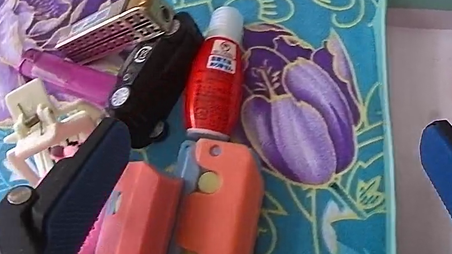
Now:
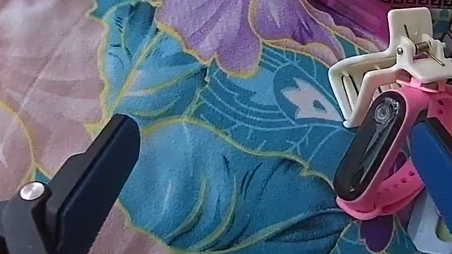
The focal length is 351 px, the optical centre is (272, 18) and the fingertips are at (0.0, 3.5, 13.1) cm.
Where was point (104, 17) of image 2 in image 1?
out of view
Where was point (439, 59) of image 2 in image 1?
[45, 126]
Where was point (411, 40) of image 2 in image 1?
[25, 116]
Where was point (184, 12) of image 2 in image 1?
out of view
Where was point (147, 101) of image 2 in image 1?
out of view
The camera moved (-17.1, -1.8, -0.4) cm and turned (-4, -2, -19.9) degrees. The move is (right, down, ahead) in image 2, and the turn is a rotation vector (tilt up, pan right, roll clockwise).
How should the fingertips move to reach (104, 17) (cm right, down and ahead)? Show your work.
In image 1: out of view, so can't triangulate
Depth ≈ 15.9 cm
Right of the camera ≈ -8.3 cm
Down from the camera ≈ -0.1 cm
Offset = (right, down, depth) − fingertips = (-8.3, -0.1, 15.9) − (0.0, 3.5, 13.1) = (-8.3, -3.6, 2.8) cm
Between the fingers? no
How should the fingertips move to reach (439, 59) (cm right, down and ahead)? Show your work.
In image 1: (45, 126)
Lens distortion: too large to triangulate
Depth ≈ 13.2 cm
Right of the camera ≈ 6.9 cm
Down from the camera ≈ 1.7 cm
Offset = (right, down, depth) − fingertips = (6.9, 1.7, 13.2) − (0.0, 3.5, 13.1) = (6.9, -1.8, 0.1) cm
Between the fingers? no
